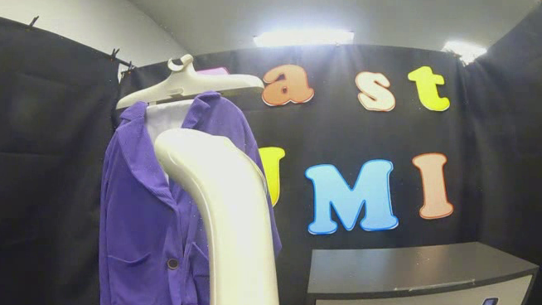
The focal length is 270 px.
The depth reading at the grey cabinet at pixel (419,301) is thirty-four centimetres.
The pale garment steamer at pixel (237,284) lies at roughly ten centimetres from the camera.
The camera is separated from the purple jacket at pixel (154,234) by forty-seven centimetres.
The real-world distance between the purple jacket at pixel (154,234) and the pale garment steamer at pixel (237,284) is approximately forty-four centimetres.
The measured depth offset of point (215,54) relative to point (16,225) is fifty-eight centimetres.
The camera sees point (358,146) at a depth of one hundred four centimetres.
